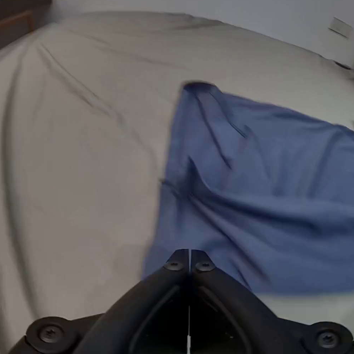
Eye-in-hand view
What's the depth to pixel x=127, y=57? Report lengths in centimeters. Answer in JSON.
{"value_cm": 47.0}

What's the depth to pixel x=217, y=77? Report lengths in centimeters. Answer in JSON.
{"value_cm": 43.2}

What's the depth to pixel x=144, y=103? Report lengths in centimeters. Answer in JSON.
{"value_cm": 33.9}

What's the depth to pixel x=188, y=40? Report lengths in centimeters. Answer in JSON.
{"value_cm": 61.8}

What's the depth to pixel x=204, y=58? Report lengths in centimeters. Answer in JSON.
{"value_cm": 50.7}

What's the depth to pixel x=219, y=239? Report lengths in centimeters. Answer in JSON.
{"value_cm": 20.9}

